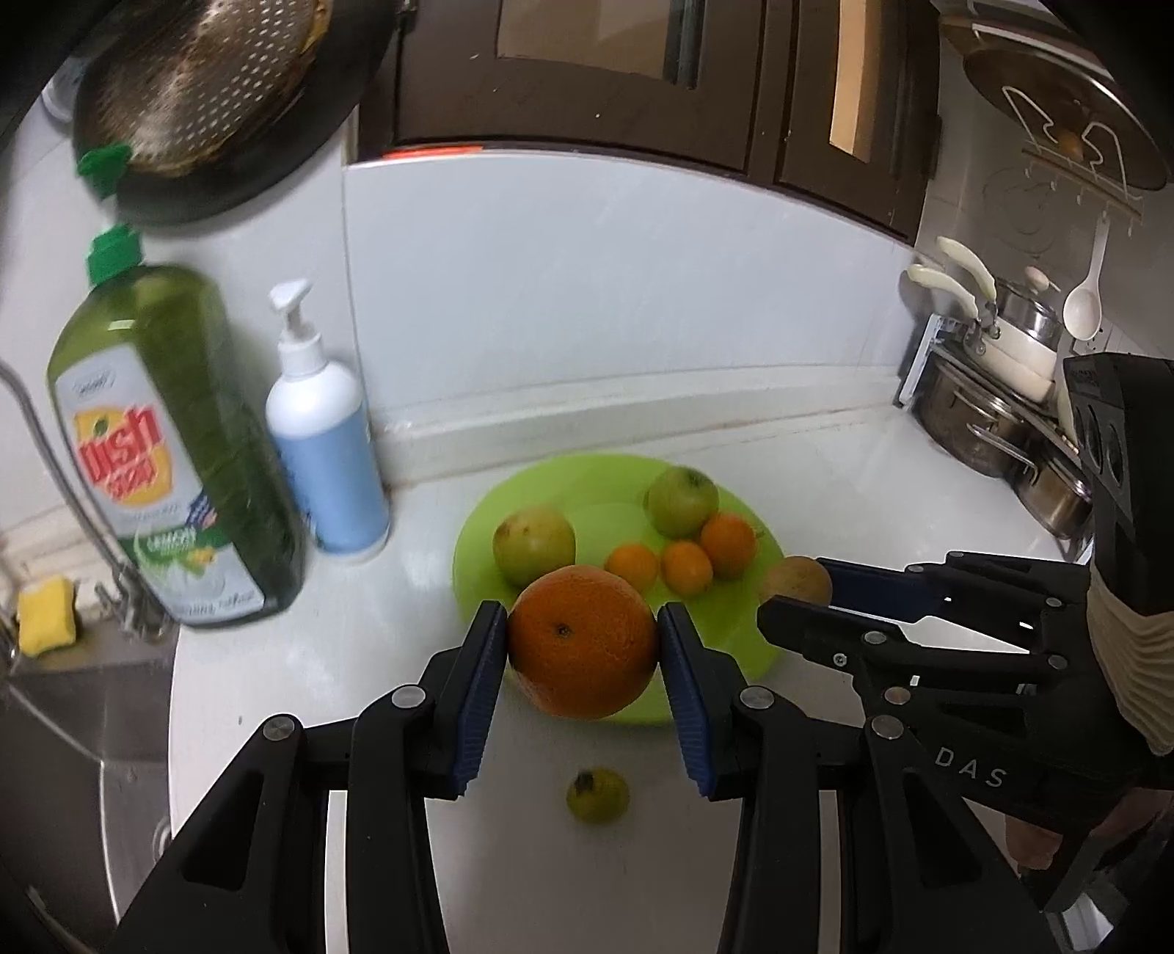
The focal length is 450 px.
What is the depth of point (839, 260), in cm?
38.6
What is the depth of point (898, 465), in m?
0.446
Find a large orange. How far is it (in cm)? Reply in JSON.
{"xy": [584, 642], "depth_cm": 10.4}
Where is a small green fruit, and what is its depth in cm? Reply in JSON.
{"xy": [596, 795], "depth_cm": 16.7}
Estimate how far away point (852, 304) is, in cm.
43.7
